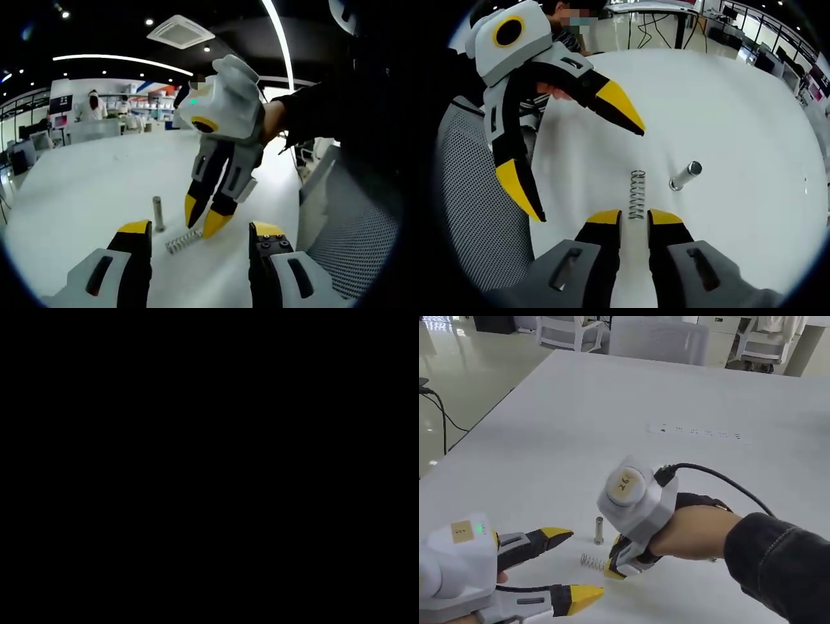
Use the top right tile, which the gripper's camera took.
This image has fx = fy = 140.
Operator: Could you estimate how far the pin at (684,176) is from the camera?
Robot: Looks like 10.9 centimeters.
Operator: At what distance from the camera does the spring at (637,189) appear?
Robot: Depth: 14.3 centimeters.
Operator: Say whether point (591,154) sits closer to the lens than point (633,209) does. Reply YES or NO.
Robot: NO
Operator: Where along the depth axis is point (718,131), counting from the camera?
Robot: Roughly 17.2 centimeters from the viewpoint.
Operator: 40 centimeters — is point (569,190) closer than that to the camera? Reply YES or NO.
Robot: YES
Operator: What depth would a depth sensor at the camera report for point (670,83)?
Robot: Its depth is about 22.6 centimeters.
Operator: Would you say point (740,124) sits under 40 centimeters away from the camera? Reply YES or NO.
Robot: YES
